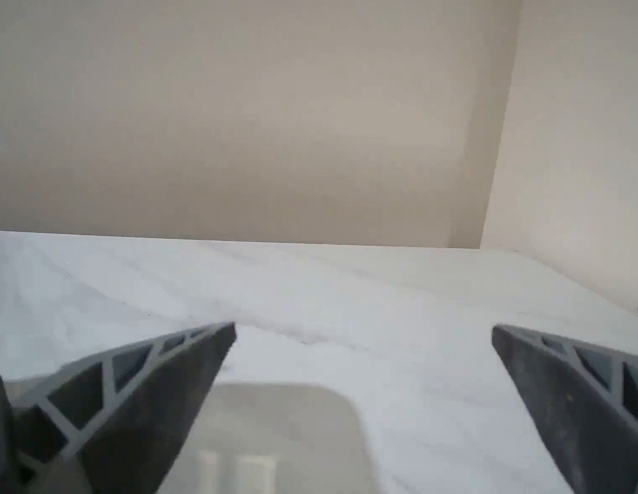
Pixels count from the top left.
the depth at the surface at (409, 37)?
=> Depth: 93.7 centimetres.
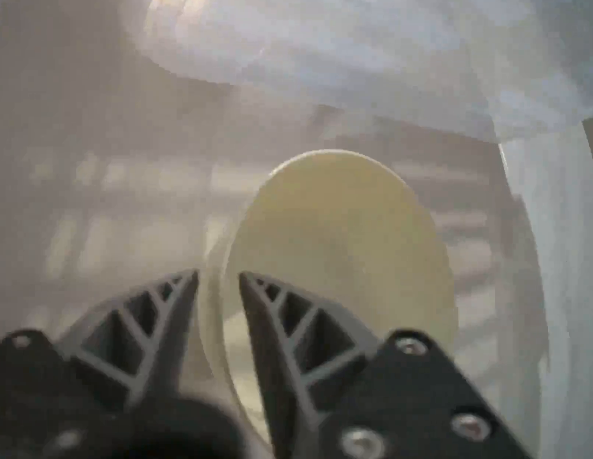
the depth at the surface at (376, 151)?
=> Depth: 24.0 centimetres.
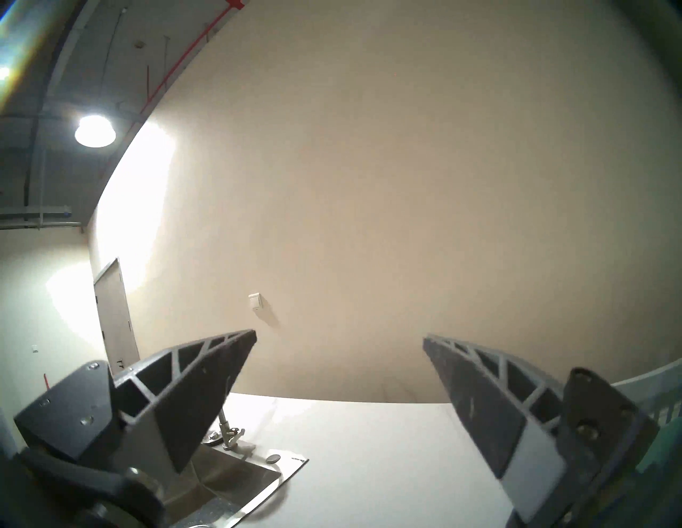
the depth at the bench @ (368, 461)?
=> Depth: 50.3 centimetres.
